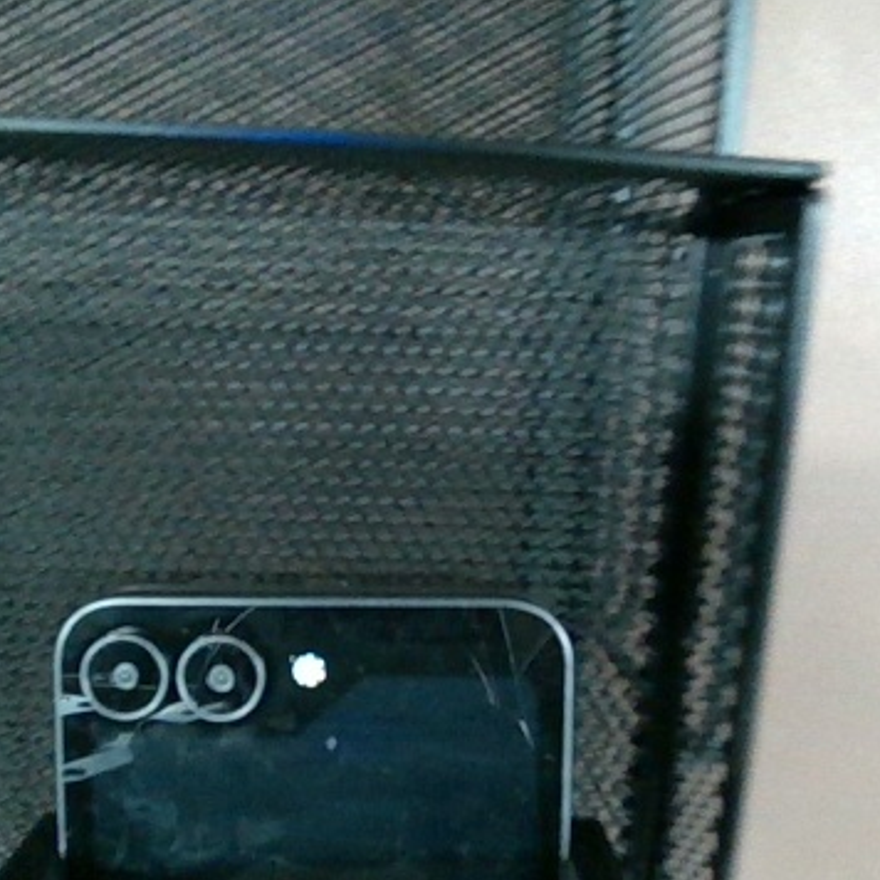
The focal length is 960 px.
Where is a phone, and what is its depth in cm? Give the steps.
Position in the image: (317, 789)
Edge pixels: (63, 847), (567, 847)
Size in pixels = 567 - 63 = 504 px
Real size ≈ 7.3 cm
Depth = focal length × real size / size in pixels = 960 × 7.3 / 504 = 13.9 cm
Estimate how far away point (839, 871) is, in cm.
31.4
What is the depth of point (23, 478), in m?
0.266
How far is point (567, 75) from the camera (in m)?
0.251
